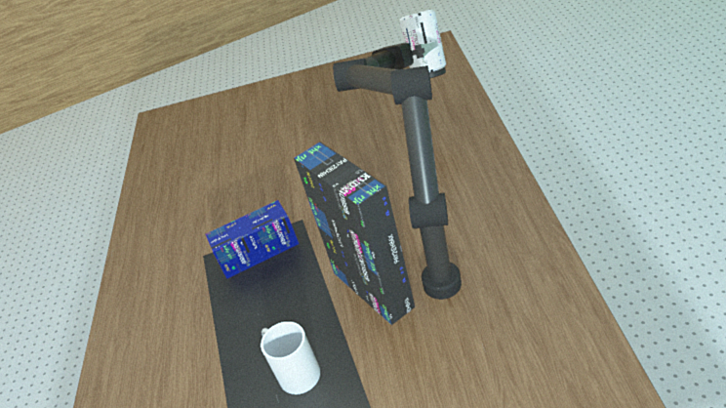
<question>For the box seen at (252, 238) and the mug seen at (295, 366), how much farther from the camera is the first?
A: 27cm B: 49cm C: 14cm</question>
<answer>A</answer>
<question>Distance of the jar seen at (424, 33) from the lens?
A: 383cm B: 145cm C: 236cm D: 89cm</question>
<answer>B</answer>
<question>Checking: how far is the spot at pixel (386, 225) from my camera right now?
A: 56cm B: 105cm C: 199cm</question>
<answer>B</answer>
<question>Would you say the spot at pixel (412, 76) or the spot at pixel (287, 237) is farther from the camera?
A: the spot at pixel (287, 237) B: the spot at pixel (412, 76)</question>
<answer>A</answer>
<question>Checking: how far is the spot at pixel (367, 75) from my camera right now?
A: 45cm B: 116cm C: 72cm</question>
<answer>B</answer>
